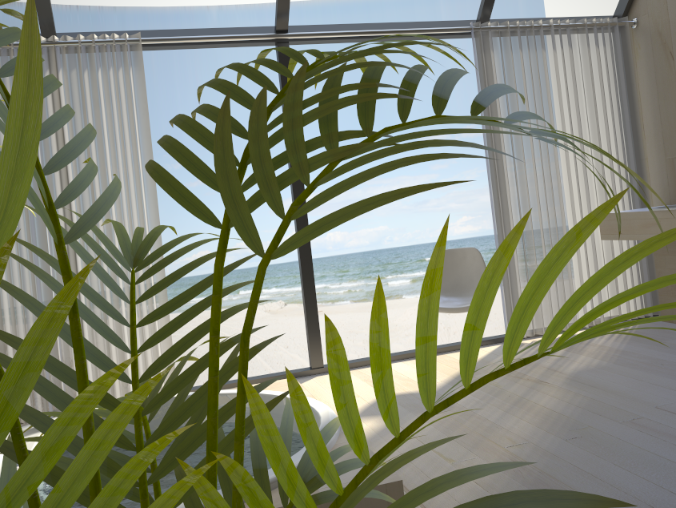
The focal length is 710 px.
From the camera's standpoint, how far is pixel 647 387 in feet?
10.9

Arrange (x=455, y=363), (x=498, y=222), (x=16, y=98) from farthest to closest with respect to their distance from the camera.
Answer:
(x=498, y=222) → (x=455, y=363) → (x=16, y=98)

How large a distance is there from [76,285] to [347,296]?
1457 cm

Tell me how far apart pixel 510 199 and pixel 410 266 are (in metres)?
10.3

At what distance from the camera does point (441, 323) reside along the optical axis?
1500cm

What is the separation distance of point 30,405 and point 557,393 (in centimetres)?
274

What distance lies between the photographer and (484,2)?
451cm

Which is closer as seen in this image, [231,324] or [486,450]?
[486,450]

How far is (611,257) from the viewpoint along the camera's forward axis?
4.79 meters

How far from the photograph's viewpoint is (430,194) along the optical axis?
1486 centimetres

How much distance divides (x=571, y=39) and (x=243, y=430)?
15.6 feet

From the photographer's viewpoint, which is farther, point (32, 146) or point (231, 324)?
point (231, 324)

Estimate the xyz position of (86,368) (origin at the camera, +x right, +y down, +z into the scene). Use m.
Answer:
(-0.21, 0.09, 0.60)

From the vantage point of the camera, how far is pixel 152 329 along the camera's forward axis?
404cm

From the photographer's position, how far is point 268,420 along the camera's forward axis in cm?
53

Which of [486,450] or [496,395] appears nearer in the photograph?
[486,450]

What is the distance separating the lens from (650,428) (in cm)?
278

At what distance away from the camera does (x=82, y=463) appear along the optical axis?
1.43 ft

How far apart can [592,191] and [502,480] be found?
2.84m

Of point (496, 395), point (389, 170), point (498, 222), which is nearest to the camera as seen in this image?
point (389, 170)

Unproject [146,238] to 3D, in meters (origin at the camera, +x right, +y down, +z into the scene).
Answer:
(-0.24, -0.02, 0.89)

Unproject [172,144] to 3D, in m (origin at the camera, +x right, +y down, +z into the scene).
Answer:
(-0.17, -0.11, 0.71)

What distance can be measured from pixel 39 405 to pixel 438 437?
7.29 ft
